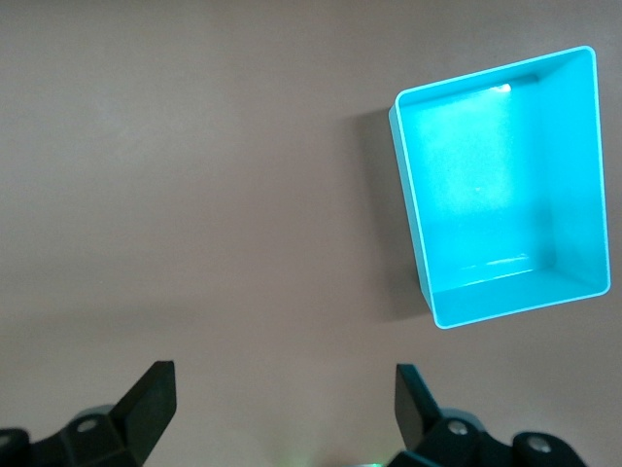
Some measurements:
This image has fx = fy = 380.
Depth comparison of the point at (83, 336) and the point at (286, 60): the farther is the point at (83, 336).
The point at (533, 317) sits 0.617 m from the camera.
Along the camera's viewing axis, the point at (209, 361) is 0.638 m out.
